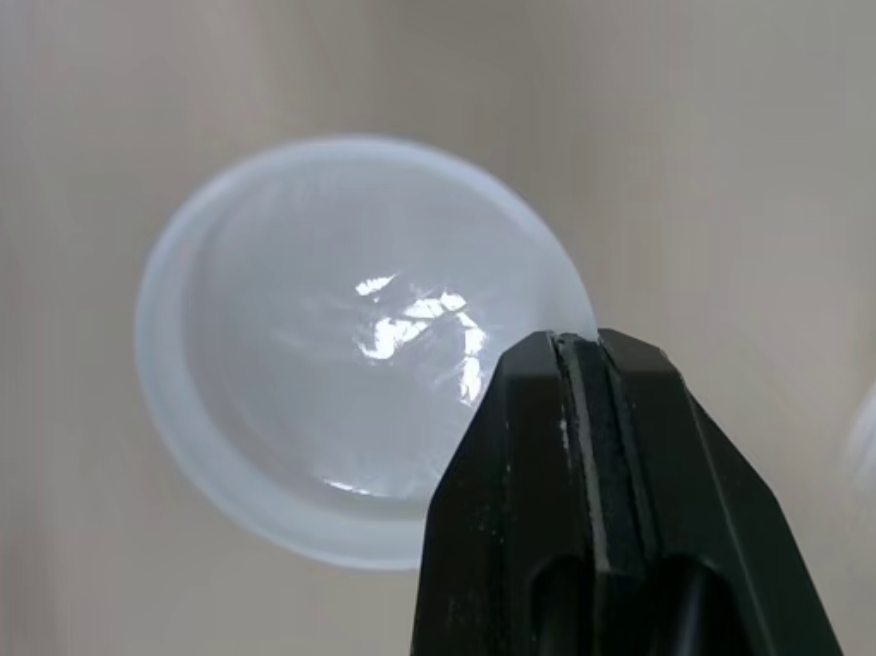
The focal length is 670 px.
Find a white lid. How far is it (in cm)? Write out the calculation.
Pixel: (335, 296)
Edges: (210, 499), (471, 165)
Size in pixels = √((471 − 210)² + (499 − 165)²) = 424 px
Physical size ≈ 7.1 cm
Distance from the camera = focal length × physical size / size in pixels = 670 × 7.1 / 424 = 11.2 cm
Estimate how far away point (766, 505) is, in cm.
6.2
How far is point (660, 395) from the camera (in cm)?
7.1
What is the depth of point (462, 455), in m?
0.07
